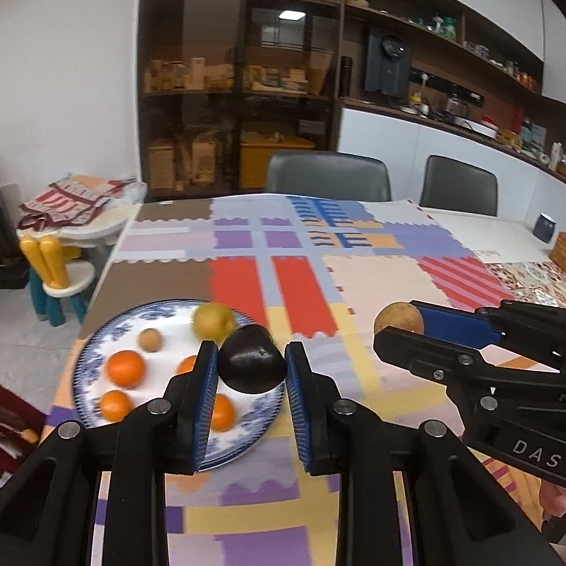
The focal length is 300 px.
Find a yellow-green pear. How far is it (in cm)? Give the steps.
Location: (213, 320)
Edges: (196, 337), (228, 308)
Apparent size = √((228 - 196)² + (337 - 308)²) = 43 px
Actual size ≈ 4.5 cm
Depth = focal length × actual size / apparent size = 300 × 4.5 / 43 = 31.4 cm
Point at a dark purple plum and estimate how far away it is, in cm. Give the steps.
Location: (252, 366)
Edges: (231, 333), (266, 391)
Apparent size = √((266 - 231)² + (391 - 333)²) = 68 px
Actual size ≈ 2.8 cm
Depth = focal length × actual size / apparent size = 300 × 2.8 / 68 = 12.4 cm
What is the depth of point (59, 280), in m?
1.088
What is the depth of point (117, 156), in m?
1.427
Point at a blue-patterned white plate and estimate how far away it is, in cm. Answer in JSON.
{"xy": [85, 367], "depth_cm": 27.1}
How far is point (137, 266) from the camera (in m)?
0.451
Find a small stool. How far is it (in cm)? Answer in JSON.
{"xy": [60, 283], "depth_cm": 110.0}
